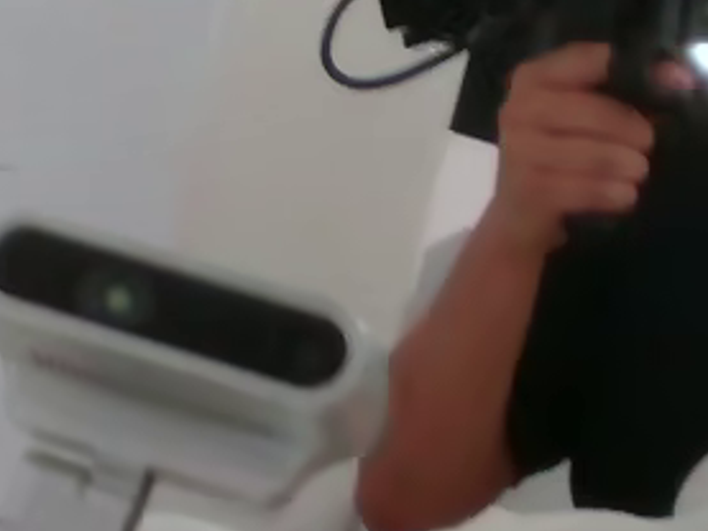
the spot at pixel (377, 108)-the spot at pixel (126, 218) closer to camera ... The spot at pixel (126, 218)
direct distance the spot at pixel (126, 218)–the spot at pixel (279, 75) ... 27.9 inches
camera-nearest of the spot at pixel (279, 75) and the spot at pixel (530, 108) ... The spot at pixel (530, 108)
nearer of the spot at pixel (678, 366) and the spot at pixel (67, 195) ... The spot at pixel (67, 195)
